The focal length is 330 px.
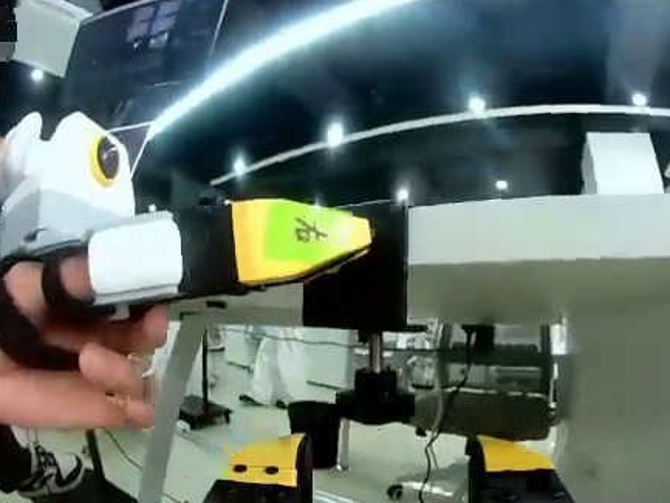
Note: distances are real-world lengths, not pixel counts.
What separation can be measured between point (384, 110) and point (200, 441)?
131.27 inches

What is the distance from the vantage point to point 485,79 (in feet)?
8.364

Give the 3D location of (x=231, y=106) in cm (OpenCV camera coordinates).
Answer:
(-124.2, -166.6, 338.4)

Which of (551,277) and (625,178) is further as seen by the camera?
(625,178)

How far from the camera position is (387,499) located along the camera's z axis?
93.8 centimetres

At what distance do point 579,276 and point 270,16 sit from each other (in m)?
3.021

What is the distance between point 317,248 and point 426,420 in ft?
3.067

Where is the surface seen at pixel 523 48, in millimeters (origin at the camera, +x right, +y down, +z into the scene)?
(1496, -1814, 2074)

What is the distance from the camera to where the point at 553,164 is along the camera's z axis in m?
3.257

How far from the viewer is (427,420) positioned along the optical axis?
0.851 m

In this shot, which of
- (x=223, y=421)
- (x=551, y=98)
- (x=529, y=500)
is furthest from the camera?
(x=551, y=98)

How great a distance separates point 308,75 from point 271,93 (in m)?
0.500

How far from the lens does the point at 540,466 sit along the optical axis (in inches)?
2.42

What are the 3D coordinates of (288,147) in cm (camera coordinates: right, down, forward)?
(-62.9, -133.5, 407.3)

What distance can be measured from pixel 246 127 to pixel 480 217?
4110 mm

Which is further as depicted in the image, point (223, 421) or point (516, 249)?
point (223, 421)

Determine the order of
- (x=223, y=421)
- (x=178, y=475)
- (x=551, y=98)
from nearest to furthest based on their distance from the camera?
(x=178, y=475) < (x=223, y=421) < (x=551, y=98)

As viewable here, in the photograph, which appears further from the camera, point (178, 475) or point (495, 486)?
point (178, 475)

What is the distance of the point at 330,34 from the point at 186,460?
10.235 ft

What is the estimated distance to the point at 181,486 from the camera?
91.5 cm

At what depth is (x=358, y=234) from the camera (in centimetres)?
12.2

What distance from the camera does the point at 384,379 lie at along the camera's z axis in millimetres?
145

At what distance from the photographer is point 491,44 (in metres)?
2.155
